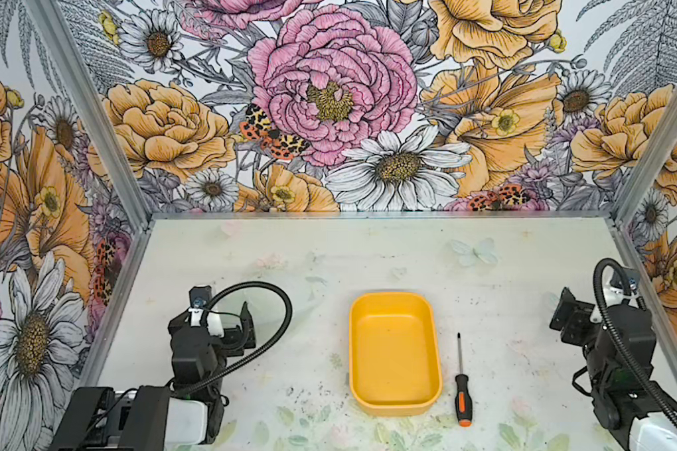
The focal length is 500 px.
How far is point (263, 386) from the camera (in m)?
0.955
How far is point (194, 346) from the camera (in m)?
0.724
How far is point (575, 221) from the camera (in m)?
1.255
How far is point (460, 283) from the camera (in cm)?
112.7
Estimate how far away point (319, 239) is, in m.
1.206
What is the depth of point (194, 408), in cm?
66.9
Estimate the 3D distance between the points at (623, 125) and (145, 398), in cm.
107.0
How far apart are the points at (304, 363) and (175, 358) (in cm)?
32.2
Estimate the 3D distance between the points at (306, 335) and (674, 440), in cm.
65.9
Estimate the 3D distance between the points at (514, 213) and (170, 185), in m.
0.851
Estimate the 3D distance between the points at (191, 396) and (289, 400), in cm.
23.2
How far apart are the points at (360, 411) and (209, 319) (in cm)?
32.3
